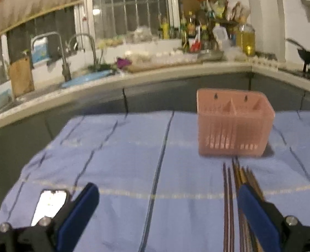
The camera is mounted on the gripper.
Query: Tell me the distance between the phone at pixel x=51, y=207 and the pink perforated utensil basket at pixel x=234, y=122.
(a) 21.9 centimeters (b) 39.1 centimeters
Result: (b) 39.1 centimeters
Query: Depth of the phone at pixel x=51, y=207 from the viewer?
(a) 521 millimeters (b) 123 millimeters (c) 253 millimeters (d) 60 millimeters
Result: (c) 253 millimeters
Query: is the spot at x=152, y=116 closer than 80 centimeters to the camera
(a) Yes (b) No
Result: (a) Yes
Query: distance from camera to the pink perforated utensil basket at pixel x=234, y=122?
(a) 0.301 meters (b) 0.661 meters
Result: (a) 0.301 meters
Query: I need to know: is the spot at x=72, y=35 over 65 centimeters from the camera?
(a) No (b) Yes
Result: (b) Yes
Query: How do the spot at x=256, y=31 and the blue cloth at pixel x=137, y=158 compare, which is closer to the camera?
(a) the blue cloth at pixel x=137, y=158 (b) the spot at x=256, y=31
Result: (a) the blue cloth at pixel x=137, y=158
